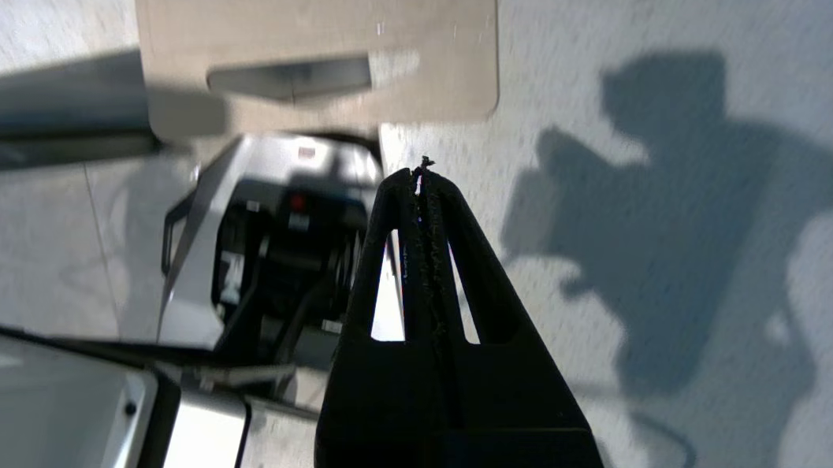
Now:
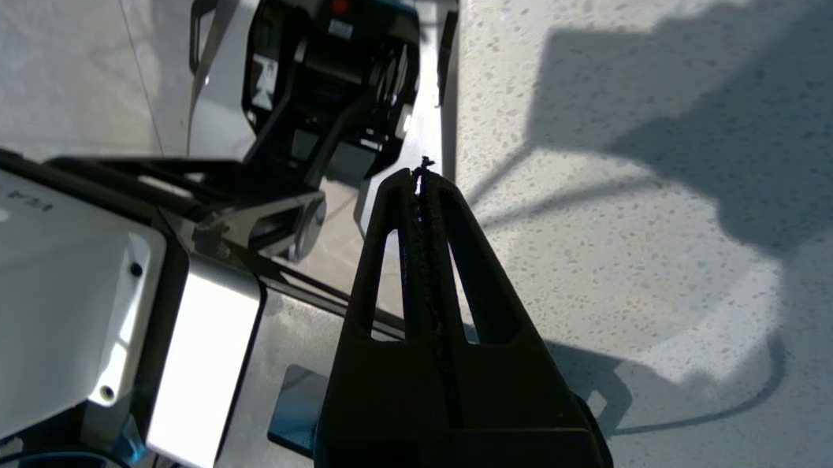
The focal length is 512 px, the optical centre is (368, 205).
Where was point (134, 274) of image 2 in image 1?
[128, 413]
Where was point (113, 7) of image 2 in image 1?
[88, 228]
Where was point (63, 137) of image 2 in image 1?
hidden
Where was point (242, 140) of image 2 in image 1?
[211, 334]
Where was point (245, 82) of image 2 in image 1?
[214, 278]
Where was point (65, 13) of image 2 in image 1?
[42, 237]
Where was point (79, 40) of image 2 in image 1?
[53, 261]
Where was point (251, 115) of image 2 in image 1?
[219, 308]
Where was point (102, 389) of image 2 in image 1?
out of view
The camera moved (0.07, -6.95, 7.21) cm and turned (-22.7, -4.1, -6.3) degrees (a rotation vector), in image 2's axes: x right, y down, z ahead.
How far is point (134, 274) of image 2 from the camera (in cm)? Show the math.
Same point in image 1: (128, 413)
Lens distortion: small
Without the rotation = (128, 413) rotated by (22.7, 4.1, 6.3) degrees = (177, 175)
Parallax in y = 175 - 274 = -99 px
Pixels from centre = 175 - 205 = -30 px
Depth = (focal length × move down - pixels from centre × move ahead) / parallax = (512 × (-6.95) - (-30) × 7.21) / (-99) = (-3558.4 - (-216.3)) / (-99) = -3342.1 / (-99) = 33.8 cm
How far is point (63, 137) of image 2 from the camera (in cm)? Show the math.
Same point in image 1: hidden, so can't triangulate
Depth ≈ 151.9 cm
